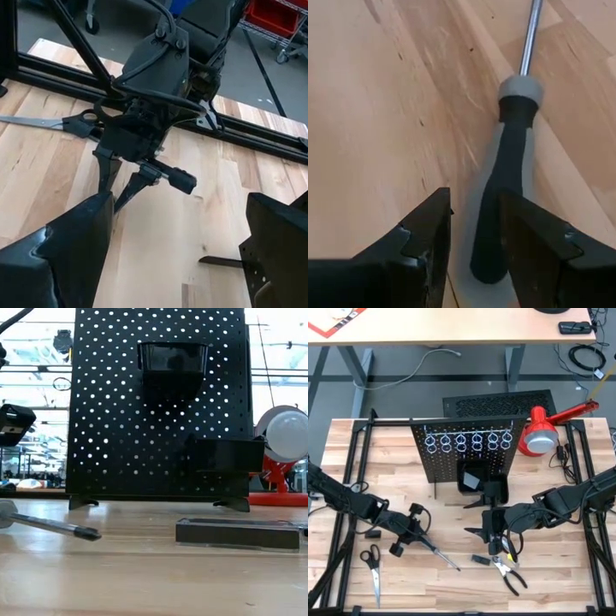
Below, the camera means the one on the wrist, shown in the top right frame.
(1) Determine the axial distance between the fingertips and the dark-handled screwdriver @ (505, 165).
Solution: Approximately 1.0 in.
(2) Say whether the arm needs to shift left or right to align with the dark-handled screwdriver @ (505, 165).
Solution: Right.
